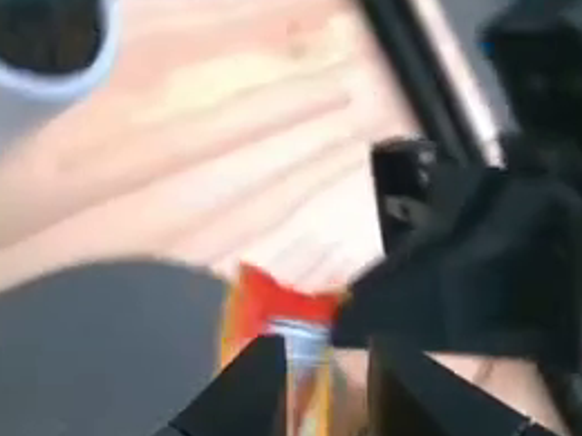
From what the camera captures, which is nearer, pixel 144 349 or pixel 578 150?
pixel 578 150

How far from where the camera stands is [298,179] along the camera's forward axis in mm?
500

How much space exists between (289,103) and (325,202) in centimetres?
7.6

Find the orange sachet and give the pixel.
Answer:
(292, 340)

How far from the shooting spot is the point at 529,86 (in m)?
0.248

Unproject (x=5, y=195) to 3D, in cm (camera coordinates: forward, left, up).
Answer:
(32.2, 12.9, 1.0)

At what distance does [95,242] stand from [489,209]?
193mm

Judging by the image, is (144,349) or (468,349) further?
(144,349)

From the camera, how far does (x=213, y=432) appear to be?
0.072 meters

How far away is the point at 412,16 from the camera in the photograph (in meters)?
0.701

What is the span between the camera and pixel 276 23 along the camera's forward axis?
547 mm

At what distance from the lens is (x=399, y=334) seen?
21.9 centimetres

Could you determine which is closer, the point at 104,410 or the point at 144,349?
the point at 104,410

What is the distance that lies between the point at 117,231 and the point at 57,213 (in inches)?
1.38

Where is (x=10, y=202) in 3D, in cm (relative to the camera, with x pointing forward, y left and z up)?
(32.2, 12.7, 0.7)

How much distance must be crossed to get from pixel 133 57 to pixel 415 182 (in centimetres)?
19.8

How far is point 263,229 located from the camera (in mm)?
452

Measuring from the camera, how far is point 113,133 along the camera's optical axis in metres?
0.385
